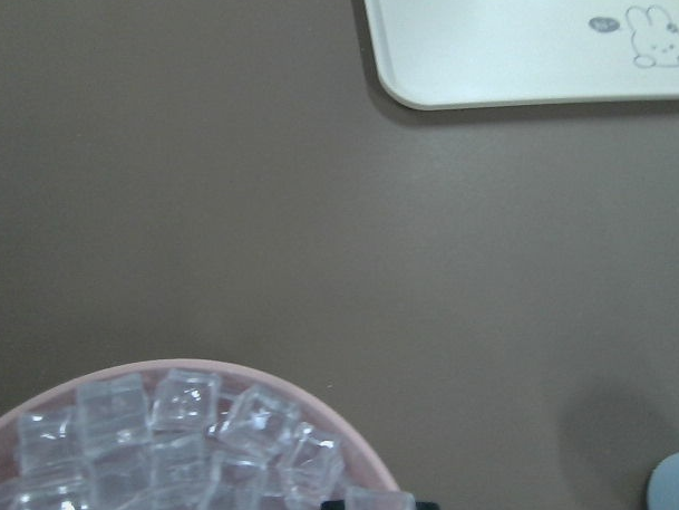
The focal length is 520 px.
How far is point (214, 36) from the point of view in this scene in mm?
371

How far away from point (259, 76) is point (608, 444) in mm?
320

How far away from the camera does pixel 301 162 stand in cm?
34.1

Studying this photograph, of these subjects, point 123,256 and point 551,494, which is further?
point 123,256

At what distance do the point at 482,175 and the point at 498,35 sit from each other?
0.121 m

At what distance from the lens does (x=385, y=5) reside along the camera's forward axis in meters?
0.389

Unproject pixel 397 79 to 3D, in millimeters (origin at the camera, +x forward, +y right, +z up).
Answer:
(367, 41, 124)

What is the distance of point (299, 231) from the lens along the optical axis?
1.065 ft

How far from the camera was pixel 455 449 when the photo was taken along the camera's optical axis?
0.287 m

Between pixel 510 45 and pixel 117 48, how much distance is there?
28.2 centimetres

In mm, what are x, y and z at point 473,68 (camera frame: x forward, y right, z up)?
(373, 96, 134)

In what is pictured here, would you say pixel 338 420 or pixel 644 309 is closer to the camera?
pixel 338 420

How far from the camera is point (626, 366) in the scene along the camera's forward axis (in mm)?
309

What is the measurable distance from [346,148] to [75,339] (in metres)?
0.201

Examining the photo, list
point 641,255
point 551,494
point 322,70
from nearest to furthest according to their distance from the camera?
point 551,494
point 641,255
point 322,70

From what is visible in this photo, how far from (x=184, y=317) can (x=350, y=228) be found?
11.4 centimetres

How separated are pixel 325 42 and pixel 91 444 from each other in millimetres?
298

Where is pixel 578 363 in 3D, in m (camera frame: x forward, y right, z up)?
(0.308, 0.142, -0.065)

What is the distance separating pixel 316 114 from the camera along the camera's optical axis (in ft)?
1.165

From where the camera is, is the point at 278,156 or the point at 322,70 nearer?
the point at 278,156

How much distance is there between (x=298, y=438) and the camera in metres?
0.221

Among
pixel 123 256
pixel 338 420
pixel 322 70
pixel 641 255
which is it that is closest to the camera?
pixel 338 420

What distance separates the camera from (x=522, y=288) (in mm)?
322
